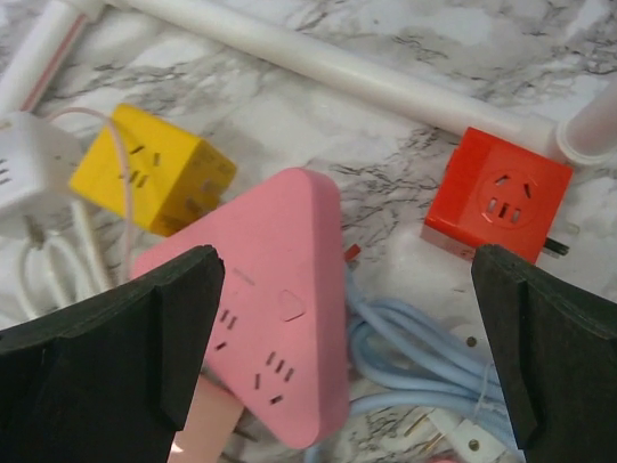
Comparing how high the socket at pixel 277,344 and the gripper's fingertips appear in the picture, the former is lower.
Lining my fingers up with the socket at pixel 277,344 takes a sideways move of 1.5 in to the left.
